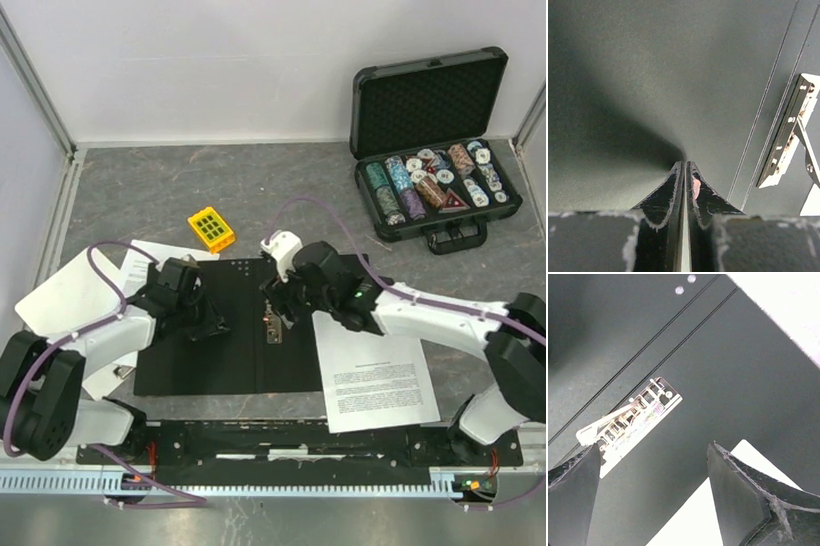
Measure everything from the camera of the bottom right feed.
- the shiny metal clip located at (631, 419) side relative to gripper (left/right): left
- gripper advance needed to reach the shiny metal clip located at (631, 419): 63 mm
